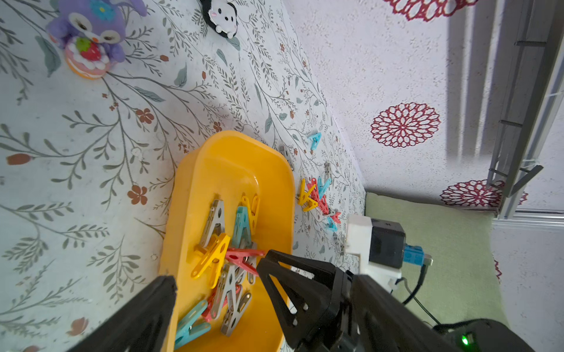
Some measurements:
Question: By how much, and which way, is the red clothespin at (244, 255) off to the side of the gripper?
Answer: left 3.1 centimetres

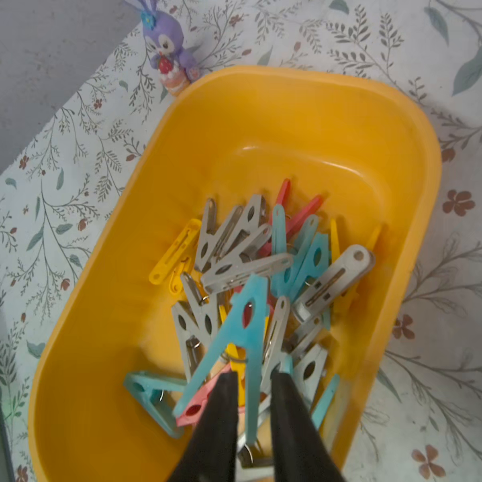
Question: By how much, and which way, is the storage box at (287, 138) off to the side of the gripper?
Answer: right 2.4 centimetres

